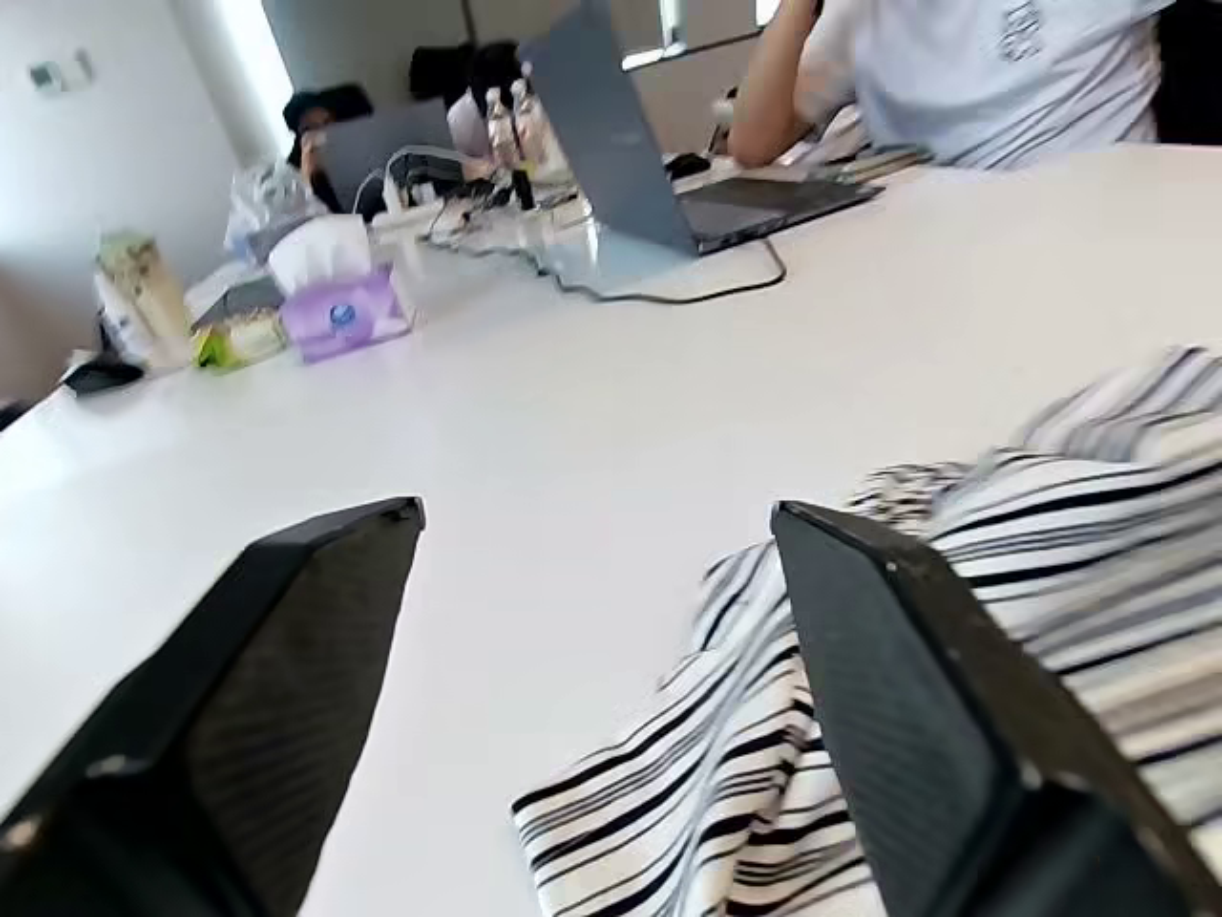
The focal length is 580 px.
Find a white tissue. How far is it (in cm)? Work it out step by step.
Position in the image: (329, 249)
Edges: (270, 265), (366, 241)
Size in pixels = sqrt((366 - 270)^2 + (265 - 241)^2) = 99 px
Real size: about 10.3 cm
Distance = focal length * real size / size in pixels = 580 * 10.3 / 99 = 60.3 cm
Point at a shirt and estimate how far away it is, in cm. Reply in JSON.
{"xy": [999, 85], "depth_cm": 73.5}
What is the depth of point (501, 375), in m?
0.453
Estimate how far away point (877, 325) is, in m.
0.378
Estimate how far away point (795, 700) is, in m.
0.175
